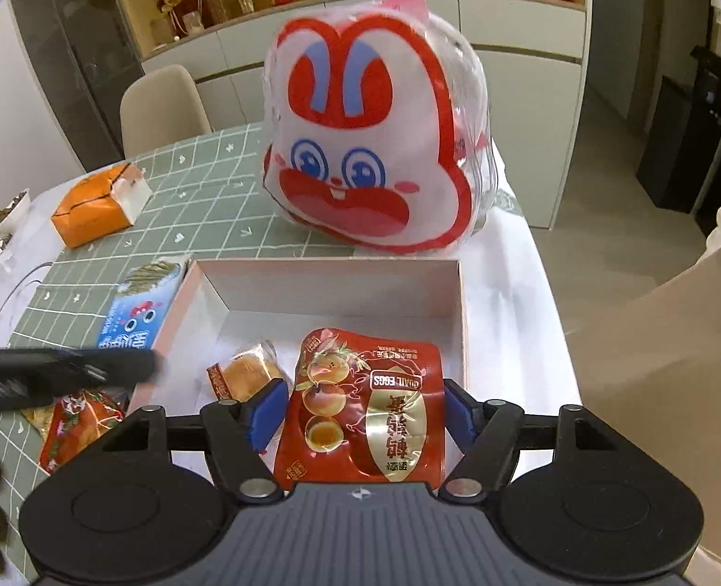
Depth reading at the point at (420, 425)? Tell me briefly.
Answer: 4.9 inches from the camera.
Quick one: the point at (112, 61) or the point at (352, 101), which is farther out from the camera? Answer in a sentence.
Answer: It would be the point at (112, 61).
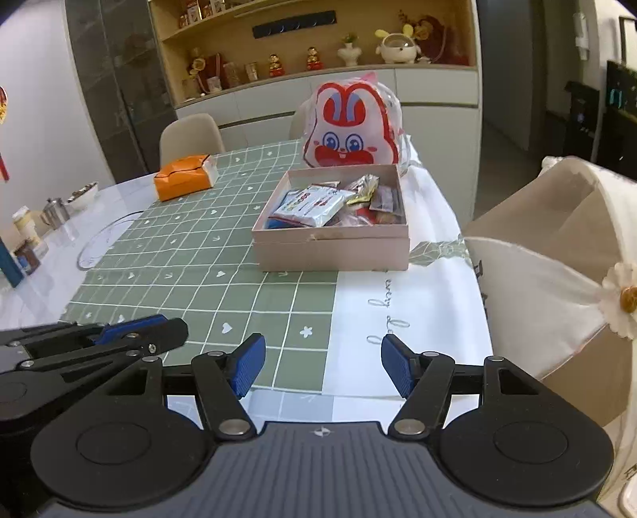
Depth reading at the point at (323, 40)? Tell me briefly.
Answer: 51.9 inches from the camera.
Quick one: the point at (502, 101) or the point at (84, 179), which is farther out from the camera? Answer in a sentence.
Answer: It would be the point at (502, 101).
